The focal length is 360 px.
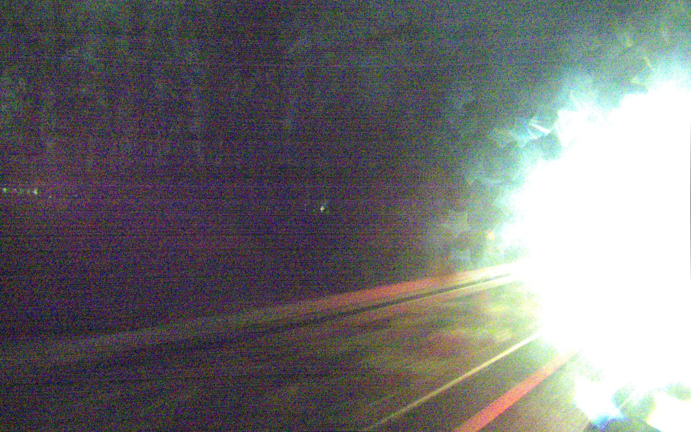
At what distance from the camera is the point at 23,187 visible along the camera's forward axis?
29.3m

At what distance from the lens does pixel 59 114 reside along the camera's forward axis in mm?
27745

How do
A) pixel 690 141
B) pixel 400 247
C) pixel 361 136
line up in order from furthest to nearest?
pixel 690 141
pixel 361 136
pixel 400 247

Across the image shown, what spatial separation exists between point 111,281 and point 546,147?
53.9 m

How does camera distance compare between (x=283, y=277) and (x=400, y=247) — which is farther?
(x=283, y=277)

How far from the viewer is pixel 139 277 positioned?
18.6 feet

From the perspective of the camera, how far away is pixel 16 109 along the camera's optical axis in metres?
28.6

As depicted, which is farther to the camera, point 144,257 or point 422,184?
point 422,184

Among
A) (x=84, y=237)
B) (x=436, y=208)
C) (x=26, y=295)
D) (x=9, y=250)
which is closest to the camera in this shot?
(x=84, y=237)

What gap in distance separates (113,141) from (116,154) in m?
0.45

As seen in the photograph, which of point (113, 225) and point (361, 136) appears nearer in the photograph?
point (113, 225)

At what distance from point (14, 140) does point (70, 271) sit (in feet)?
106

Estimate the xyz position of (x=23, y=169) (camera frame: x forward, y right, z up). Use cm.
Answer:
(2963, -2635, 339)

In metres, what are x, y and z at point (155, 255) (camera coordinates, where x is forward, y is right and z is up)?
(5.83, -3.02, -0.68)

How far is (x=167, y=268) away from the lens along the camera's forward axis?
526 cm

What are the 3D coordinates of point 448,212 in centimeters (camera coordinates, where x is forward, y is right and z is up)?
(886, 267, -2)

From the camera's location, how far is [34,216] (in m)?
30.3

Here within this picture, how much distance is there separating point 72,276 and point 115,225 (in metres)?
1.75

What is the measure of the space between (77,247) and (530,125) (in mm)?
55215

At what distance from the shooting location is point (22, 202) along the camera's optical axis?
29.5m

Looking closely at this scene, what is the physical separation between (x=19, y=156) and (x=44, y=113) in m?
5.24

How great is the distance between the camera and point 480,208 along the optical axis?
11562 millimetres

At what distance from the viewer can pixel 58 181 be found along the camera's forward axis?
2788 centimetres
